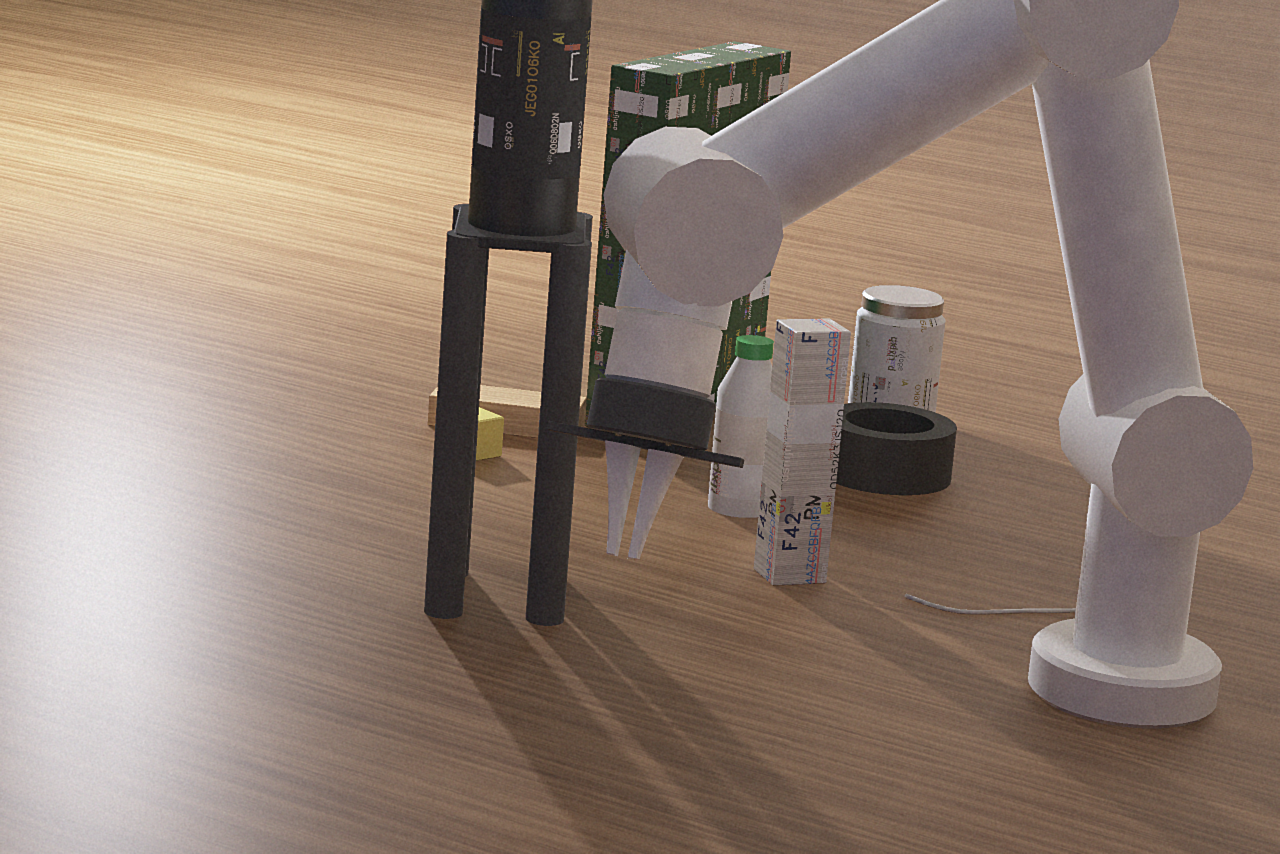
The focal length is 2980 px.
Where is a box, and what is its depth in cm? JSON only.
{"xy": [801, 451], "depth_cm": 221.3}
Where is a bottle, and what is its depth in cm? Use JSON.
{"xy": [742, 428], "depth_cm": 237.5}
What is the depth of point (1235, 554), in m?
2.402
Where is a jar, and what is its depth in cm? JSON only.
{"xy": [898, 347], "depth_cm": 263.7}
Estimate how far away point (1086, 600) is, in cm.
203.7
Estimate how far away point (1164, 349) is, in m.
1.962
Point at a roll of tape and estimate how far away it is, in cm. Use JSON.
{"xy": [895, 449], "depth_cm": 247.6}
